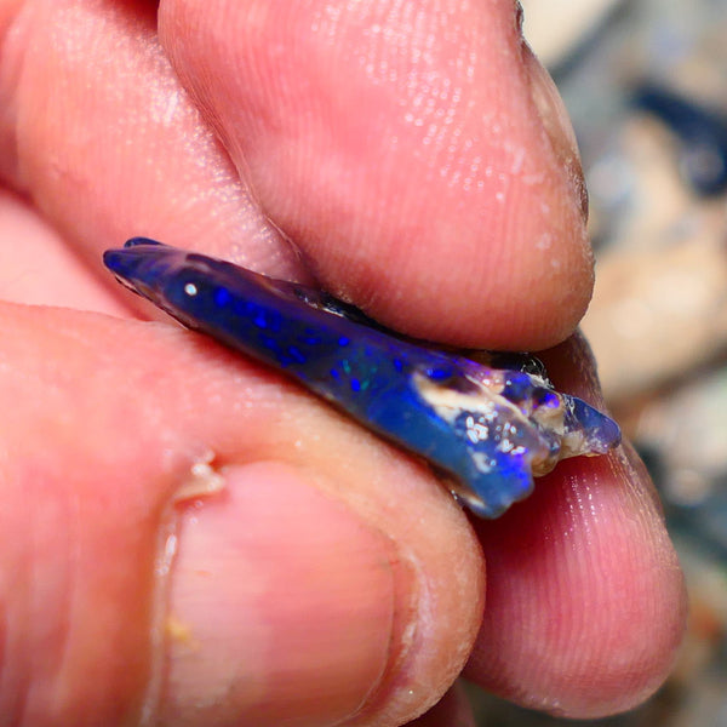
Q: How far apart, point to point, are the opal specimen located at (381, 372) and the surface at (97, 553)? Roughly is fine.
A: 17 millimetres
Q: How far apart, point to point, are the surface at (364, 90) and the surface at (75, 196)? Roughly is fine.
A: 26 millimetres
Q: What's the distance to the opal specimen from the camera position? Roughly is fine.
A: 70 millimetres.
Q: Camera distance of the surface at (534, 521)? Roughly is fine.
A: I'd estimate 83 millimetres.
